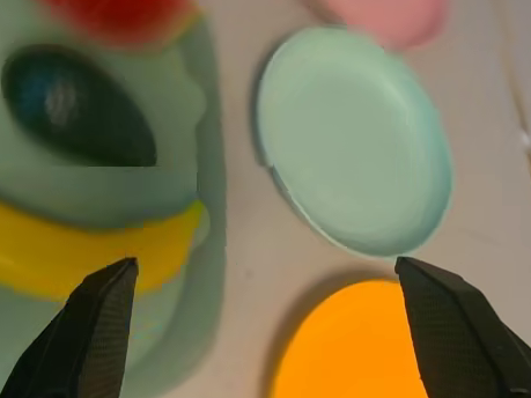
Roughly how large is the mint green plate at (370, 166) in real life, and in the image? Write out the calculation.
Physical size ≈ 18.6 cm
Opposite edges: (286, 40), (422, 244)
Size in pixels = √((422 − 286)² + (244 − 40)²) = 245 px
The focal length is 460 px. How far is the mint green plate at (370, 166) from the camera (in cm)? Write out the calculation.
Distance from the camera = focal length × physical size ÷ size in pixels = 460 × 18.6 ÷ 245 = 34.9 cm
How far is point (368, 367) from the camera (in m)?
0.34
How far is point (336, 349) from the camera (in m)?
0.32
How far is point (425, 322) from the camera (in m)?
0.11
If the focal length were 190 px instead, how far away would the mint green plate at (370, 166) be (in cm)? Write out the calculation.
Distance from the camera = focal length × physical size ÷ size in pixels = 190 × 18.6 ÷ 245 = 14.4 cm
